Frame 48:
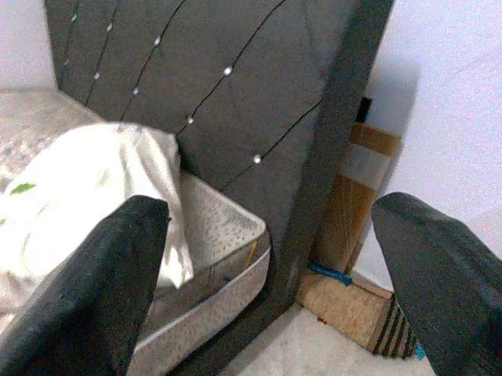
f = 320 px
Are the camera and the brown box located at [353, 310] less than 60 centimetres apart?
nope
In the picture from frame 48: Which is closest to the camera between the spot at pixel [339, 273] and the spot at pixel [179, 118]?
the spot at pixel [179, 118]
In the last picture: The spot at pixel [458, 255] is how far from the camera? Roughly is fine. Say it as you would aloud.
seven centimetres
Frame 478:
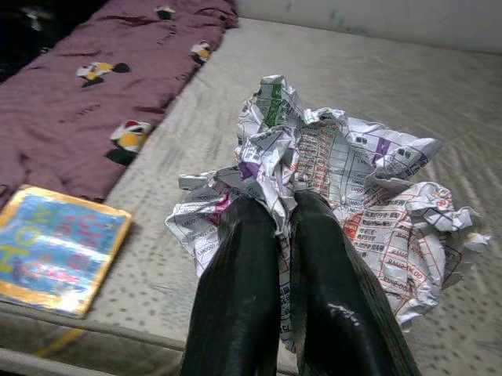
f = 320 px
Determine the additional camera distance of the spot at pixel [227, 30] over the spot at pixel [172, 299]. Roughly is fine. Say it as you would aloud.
seventy-six centimetres
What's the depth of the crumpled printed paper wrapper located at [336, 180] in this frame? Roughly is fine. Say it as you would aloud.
thirteen centimetres
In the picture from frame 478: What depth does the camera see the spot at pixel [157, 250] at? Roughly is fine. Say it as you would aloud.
fifty centimetres
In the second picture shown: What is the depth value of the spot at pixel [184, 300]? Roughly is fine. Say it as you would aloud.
forty-four centimetres
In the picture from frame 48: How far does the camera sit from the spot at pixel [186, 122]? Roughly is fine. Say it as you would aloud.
ninety-three centimetres
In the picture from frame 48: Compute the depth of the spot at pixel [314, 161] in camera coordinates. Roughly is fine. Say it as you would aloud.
seventy-two centimetres
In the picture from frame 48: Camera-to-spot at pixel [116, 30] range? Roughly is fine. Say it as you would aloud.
one hundred three centimetres
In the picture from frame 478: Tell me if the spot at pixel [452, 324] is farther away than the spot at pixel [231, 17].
nope
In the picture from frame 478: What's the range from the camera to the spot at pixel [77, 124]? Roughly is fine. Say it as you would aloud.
sixty-seven centimetres
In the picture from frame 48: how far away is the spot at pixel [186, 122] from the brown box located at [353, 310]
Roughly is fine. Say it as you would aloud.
seventy-nine centimetres
